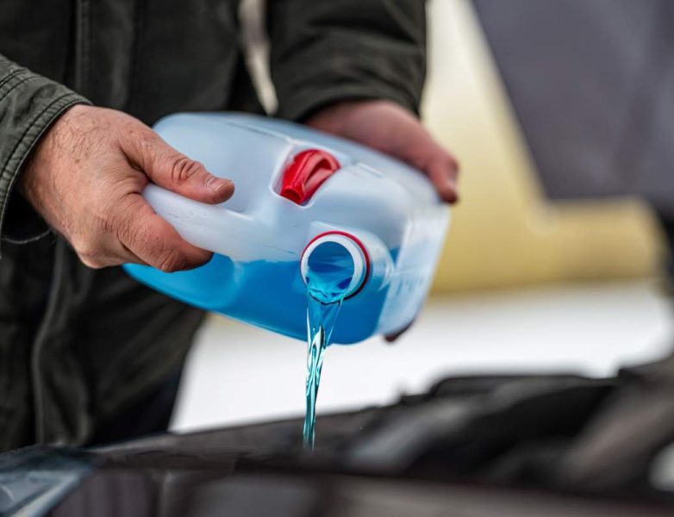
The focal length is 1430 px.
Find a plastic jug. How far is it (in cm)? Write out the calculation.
Position in the image: (300, 227)
Opposite edges: (147, 185), (434, 260)
Size in pixels = sqrt((434 - 147)**2 + (260 - 185)**2) = 297 px
True size ~ 17.7 cm
Depth = focal length * true size / size in pixels = 1430 * 17.7 / 297 = 85.2 cm
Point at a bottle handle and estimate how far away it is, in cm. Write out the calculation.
Position in the image: (215, 227)
Opposite edges: (143, 196), (295, 258)
Size in pixels = sqrt((295 - 143)**2 + (258 - 196)**2) = 164 px
True size ~ 9.2 cm
Depth = focal length * true size / size in pixels = 1430 * 9.2 / 164 = 80.2 cm
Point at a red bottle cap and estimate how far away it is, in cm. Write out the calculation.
Position in the image: (307, 174)
Opposite edges: (283, 196), (329, 153)
Size in pixels = sqrt((329 - 283)**2 + (196 - 153)**2) = 63 px
True size ~ 3.7 cm
Depth = focal length * true size / size in pixels = 1430 * 3.7 / 63 = 84.0 cm
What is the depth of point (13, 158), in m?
0.779
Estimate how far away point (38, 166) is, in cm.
78.8
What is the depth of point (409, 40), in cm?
112.6
